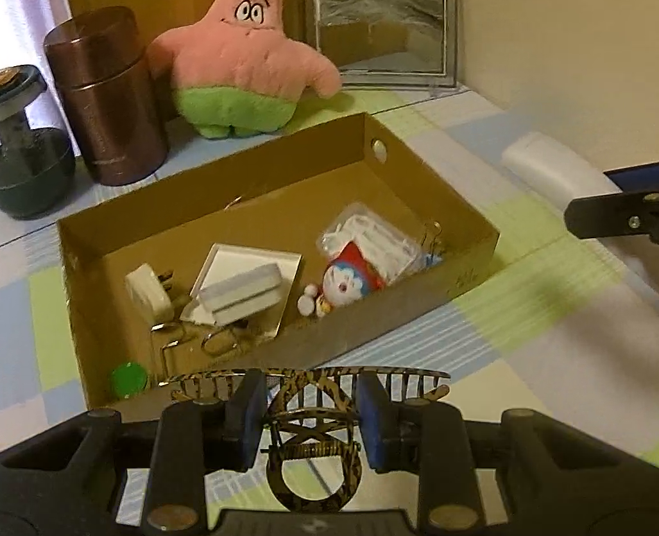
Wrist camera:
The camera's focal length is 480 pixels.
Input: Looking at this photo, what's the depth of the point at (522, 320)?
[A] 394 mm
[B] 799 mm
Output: A
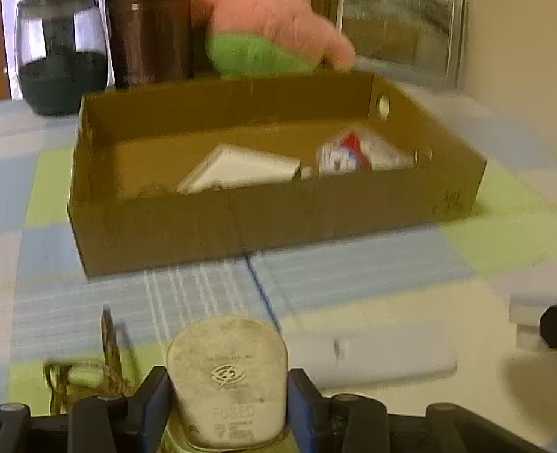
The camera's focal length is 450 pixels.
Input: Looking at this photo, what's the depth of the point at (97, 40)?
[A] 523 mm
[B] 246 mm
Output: A
